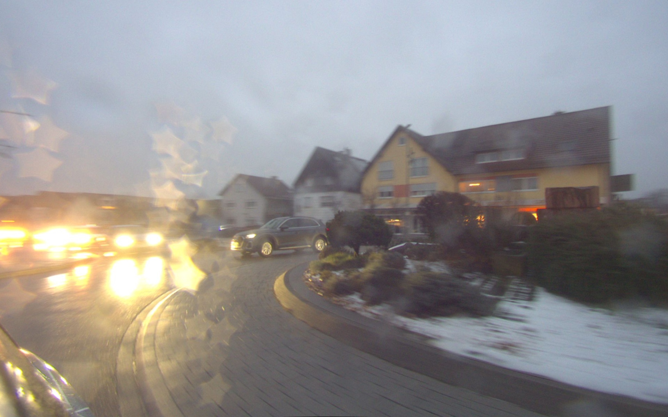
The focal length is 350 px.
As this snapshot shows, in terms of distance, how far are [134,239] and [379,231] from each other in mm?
13982

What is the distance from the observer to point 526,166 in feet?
101

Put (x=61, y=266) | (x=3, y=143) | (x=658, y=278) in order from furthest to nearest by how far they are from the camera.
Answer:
(x=3, y=143)
(x=61, y=266)
(x=658, y=278)

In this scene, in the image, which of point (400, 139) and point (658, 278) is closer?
point (658, 278)

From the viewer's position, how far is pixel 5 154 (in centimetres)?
2127

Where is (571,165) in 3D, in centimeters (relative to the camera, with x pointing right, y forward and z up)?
(2023, 2896, 337)

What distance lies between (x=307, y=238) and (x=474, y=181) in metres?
24.5

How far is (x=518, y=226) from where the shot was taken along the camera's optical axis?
6612 millimetres

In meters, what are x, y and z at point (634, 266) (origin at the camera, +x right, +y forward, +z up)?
(3.98, 4.53, -0.75)

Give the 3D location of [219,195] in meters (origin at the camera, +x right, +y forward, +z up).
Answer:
(-18.52, 58.86, 1.99)

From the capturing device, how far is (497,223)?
6595mm

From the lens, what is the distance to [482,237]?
21.2 feet

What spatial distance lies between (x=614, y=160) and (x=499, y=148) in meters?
8.68

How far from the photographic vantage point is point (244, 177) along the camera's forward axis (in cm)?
5676

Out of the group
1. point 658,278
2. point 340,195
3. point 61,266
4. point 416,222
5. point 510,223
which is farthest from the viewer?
point 340,195

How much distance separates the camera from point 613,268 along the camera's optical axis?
4.64 meters

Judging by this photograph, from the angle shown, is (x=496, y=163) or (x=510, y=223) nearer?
(x=510, y=223)

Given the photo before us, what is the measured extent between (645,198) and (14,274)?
15557 millimetres

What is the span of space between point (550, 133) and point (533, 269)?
33420mm

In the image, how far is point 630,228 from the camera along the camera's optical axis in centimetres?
515

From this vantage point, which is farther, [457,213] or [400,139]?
[400,139]

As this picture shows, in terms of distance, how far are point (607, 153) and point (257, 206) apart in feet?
141

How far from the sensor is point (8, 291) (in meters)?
7.43
